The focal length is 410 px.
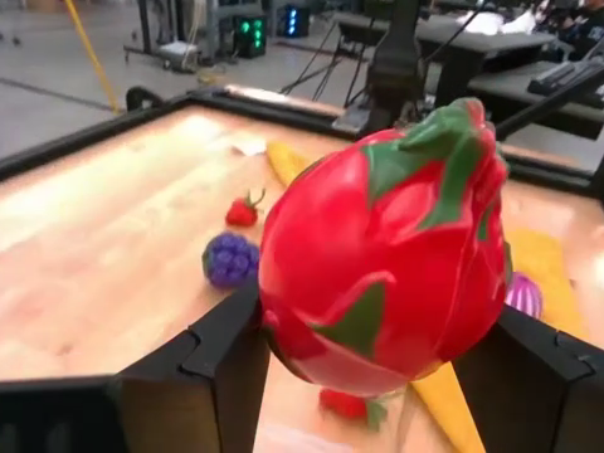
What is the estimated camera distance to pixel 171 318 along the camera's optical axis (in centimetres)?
33.3

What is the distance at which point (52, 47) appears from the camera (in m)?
4.28

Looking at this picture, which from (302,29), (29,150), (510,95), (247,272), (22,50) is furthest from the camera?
(302,29)

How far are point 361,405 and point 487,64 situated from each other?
0.96 m

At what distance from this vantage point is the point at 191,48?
13.298ft

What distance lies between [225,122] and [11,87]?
10.715 feet

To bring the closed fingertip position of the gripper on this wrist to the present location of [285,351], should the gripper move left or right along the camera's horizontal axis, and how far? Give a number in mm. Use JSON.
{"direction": "left", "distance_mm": 20}

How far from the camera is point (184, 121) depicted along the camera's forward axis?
0.71 m

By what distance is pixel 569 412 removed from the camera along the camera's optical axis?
57 mm

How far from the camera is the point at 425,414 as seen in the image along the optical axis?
275 millimetres

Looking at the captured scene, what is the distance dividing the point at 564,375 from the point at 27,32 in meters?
5.89

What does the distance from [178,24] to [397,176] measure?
4.80 m

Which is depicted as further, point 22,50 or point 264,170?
point 22,50

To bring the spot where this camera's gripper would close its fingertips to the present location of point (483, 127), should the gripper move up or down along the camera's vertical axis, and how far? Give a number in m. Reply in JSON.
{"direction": "up", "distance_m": 0.035}

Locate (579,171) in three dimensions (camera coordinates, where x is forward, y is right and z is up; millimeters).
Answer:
(632, 452, 89)

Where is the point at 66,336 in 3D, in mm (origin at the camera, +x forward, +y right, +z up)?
(311, -175, -82)

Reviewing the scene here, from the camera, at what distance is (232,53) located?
4460mm

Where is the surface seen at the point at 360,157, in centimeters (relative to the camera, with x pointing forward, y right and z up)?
(6.6, 1.0, 1.1)

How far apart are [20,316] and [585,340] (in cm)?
46.8

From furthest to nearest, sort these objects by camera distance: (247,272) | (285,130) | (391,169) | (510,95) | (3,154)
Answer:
(3,154) → (510,95) → (285,130) → (247,272) → (391,169)

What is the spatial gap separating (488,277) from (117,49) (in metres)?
5.20

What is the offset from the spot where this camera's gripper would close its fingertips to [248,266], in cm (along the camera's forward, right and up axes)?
(23.9, -6.2, -1.4)

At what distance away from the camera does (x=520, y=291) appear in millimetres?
334

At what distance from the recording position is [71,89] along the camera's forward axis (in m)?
3.23

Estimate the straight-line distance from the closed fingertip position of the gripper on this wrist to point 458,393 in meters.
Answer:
0.22

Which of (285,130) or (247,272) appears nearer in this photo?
(247,272)

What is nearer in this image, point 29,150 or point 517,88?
point 29,150
